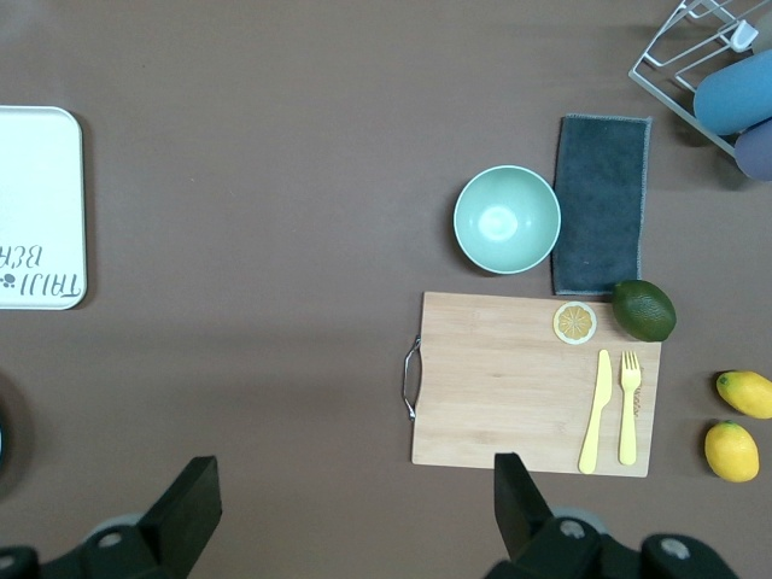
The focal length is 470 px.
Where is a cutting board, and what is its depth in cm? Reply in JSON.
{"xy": [504, 386], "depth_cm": 62.5}
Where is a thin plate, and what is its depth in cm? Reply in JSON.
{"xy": [41, 150], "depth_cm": 60.8}
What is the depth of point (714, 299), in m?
0.631
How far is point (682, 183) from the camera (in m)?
0.620
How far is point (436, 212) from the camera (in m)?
0.620
